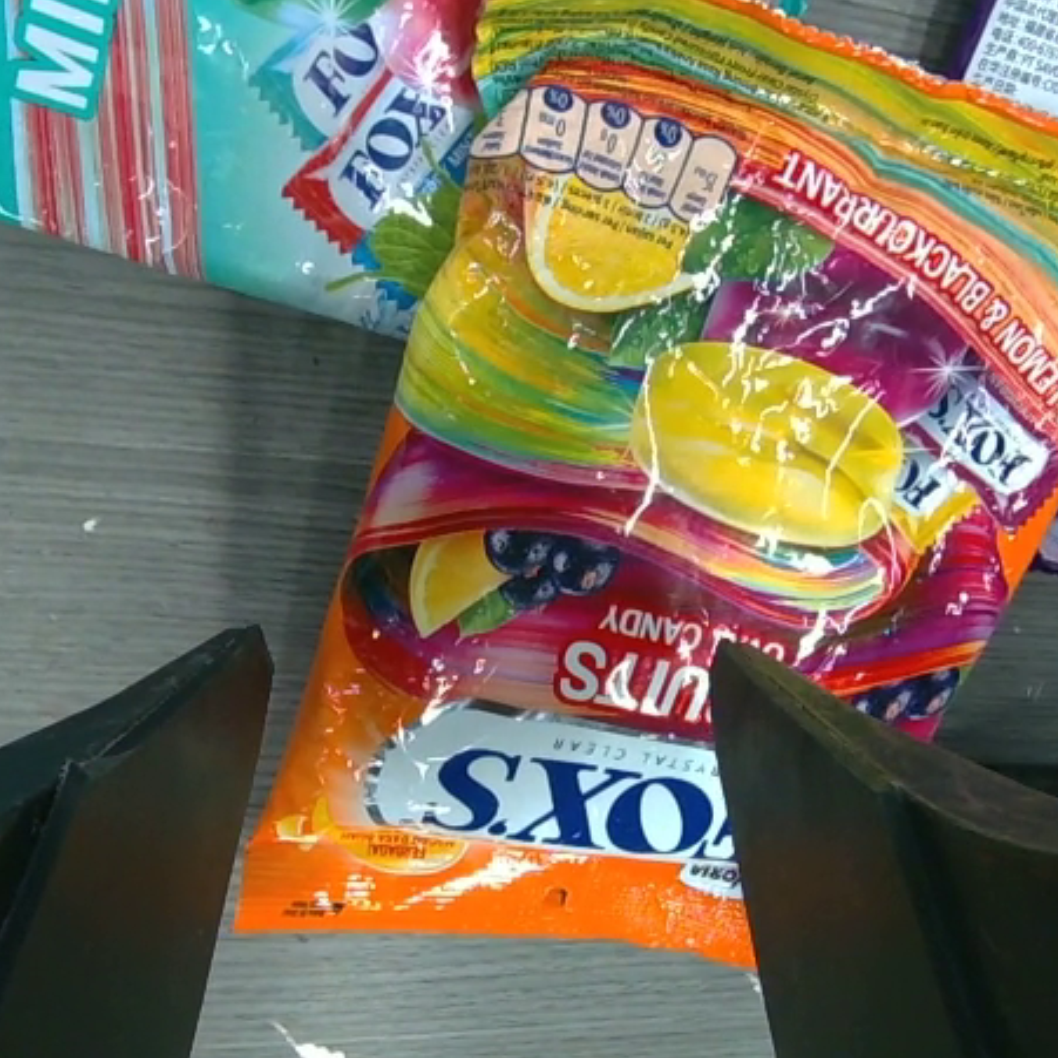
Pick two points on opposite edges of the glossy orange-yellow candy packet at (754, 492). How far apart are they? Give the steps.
Real span ≈ 17.7 cm
Opposite edges: (630, 938), (878, 53)
Span in pixels = √((878 − 630)² + (938 − 53)²) = 919 px
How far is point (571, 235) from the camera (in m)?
0.134
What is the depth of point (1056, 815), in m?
0.077
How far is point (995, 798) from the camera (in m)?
0.082
